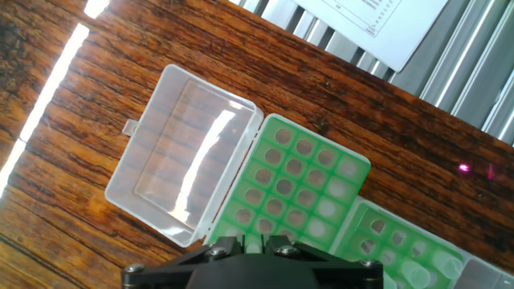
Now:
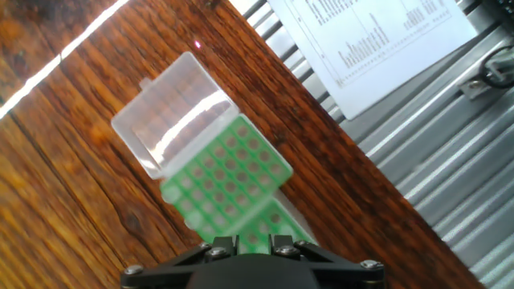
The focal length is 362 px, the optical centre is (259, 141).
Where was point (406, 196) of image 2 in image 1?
[500, 136]
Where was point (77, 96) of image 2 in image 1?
[56, 172]
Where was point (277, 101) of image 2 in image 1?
[302, 83]
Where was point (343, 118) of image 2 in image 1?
[391, 72]
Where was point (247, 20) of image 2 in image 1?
[229, 0]
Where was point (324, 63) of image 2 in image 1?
[342, 15]
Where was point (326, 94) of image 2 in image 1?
[359, 51]
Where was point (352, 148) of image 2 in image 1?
[416, 104]
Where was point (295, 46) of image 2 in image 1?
[299, 8]
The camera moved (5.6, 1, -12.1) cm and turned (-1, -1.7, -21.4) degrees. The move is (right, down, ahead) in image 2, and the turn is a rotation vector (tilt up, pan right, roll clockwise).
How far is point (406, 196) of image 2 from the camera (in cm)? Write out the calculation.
Same point in image 1: (500, 136)
Lens distortion: small
Without the rotation = (500, 136) rotated by (1, 1.7, 21.4) degrees = (501, 222)
Shift in x = 501 - 406 = 95 px
Pixels from centre = 501 - 259 = 242 px
Depth = (focal length × move right - pixels from centre × move ahead) / shift = (362 × 5.6 - 242 × (-12.1)) / 95 = (2027.2 - (-2928.2)) / 95 = 4955.4 / 95 = 52.2 cm
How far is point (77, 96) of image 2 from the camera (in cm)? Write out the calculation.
Same point in image 1: (56, 172)
Lens distortion: small
Without the rotation = (56, 172) rotated by (1, 1.7, 21.4) degrees = (73, 92)
Shift in x = 73 - 77 = -4 px, too small to triangulate
Estimated depth ≈ 53.7 cm
